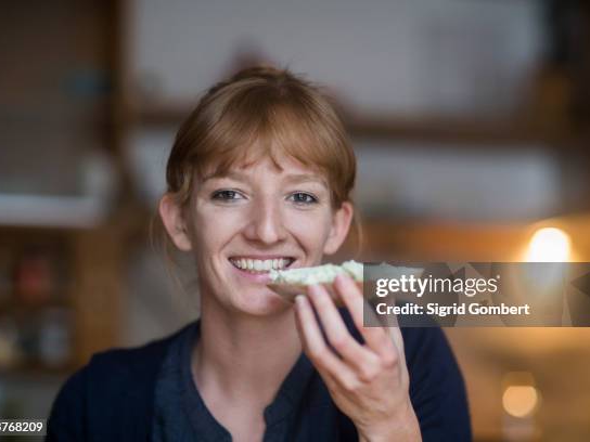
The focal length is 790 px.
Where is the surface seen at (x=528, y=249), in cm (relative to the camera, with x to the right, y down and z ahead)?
(72, 9, 245)

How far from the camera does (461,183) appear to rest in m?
3.06

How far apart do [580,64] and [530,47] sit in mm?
212

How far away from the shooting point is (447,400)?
1.00 m

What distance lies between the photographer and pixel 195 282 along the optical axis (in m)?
1.18

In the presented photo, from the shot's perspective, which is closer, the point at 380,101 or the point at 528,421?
the point at 528,421

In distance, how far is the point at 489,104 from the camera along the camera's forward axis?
3060 mm

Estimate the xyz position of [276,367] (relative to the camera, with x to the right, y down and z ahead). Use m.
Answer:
(-0.03, 0.20, 1.06)

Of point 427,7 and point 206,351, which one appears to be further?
point 427,7

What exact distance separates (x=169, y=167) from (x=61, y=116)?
193 cm

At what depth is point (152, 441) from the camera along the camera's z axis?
103 cm

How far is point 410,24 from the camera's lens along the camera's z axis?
9.99 feet

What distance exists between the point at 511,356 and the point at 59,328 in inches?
64.1

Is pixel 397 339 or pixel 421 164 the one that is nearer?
pixel 397 339

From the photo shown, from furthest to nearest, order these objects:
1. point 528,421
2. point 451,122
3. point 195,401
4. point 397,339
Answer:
point 451,122
point 528,421
point 195,401
point 397,339

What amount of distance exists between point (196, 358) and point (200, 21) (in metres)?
1.96

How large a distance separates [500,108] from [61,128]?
1.65 meters

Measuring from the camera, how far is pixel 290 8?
2.97 meters

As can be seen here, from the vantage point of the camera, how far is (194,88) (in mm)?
2838

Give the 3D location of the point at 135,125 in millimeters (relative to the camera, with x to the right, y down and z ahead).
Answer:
(-537, -322, 2668)

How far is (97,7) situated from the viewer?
2.87 metres

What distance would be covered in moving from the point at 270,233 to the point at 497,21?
2476 mm

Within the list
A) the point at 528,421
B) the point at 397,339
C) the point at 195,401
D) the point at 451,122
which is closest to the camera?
the point at 397,339
